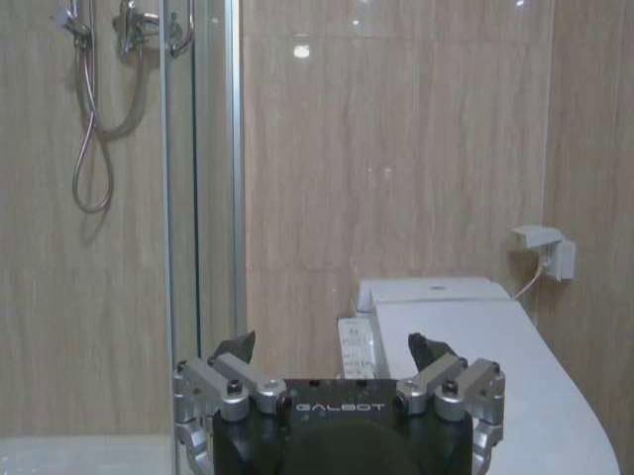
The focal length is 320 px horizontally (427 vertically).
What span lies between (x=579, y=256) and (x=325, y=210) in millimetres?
795

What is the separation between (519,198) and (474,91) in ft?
1.064

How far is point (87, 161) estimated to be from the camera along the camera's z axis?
105.3cm

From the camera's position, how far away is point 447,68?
3.511 feet

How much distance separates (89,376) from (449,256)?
127.2 centimetres

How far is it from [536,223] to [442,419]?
1224 mm

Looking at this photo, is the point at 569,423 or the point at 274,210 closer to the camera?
the point at 569,423

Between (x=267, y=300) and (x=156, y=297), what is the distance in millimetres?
377

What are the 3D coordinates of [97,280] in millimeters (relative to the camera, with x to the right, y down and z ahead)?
(-753, 94, 1079)

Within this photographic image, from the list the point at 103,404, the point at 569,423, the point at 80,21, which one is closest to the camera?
the point at 569,423

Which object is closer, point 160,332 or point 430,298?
point 430,298

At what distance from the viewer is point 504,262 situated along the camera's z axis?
1.125 metres

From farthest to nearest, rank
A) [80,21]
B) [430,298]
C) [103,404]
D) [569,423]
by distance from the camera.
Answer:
1. [103,404]
2. [80,21]
3. [430,298]
4. [569,423]

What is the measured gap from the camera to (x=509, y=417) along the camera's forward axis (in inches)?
22.42

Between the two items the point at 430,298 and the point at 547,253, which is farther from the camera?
the point at 547,253

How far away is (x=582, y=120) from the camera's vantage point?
973 mm

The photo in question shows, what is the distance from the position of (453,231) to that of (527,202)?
28.0 centimetres

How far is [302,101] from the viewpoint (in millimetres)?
1084

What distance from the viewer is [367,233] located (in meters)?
1.099

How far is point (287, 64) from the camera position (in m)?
1.067

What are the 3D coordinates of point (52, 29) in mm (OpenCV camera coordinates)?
(-862, -517, 1027)

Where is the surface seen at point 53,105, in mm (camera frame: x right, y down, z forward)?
(-867, -338, 1039)

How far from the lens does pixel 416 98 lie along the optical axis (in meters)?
1.069
